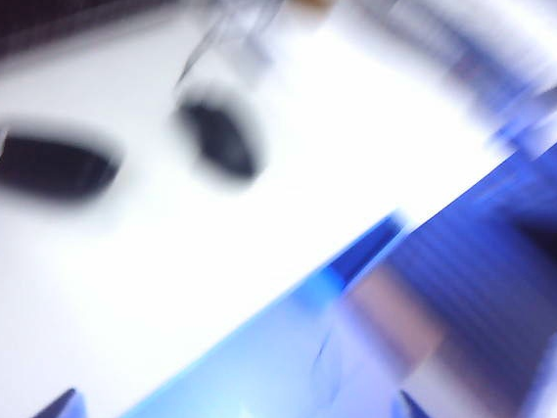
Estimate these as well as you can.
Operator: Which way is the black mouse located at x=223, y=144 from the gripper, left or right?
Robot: Left.
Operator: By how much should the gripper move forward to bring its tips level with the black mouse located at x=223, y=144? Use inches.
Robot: 12.6 inches.
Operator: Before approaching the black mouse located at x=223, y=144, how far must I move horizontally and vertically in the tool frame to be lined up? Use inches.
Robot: Left: 1.7 inches, down: 2.3 inches.
